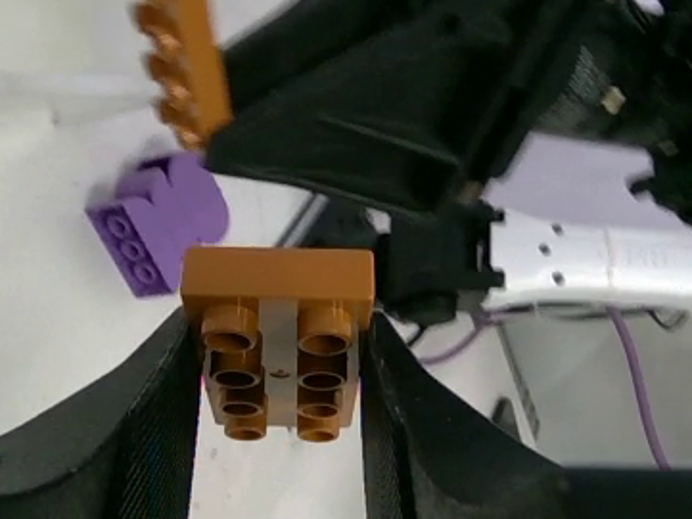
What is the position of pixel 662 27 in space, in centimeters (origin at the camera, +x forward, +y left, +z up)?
(27.0, -11.3, 8.3)

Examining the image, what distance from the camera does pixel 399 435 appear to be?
87mm

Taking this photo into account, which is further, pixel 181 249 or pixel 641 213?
pixel 641 213

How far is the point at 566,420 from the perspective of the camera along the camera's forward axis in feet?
3.764

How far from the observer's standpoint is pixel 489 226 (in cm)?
52.2

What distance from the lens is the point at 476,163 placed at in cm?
24.6

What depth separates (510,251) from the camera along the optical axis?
0.517 metres

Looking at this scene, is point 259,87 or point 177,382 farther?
point 259,87

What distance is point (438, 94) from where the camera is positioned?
0.224 meters

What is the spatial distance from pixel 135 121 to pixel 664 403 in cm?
86.3

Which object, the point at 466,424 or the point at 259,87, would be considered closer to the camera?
the point at 466,424

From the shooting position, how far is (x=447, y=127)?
230 millimetres

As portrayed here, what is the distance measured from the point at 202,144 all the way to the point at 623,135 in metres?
0.165

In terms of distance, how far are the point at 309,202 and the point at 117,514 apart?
54.5 centimetres

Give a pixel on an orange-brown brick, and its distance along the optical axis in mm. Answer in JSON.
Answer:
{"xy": [278, 341], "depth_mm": 133}

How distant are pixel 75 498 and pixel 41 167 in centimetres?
35.6

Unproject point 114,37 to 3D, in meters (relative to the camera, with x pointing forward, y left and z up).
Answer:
(0.422, 0.134, 0.129)

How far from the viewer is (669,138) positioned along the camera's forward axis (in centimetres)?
30.1
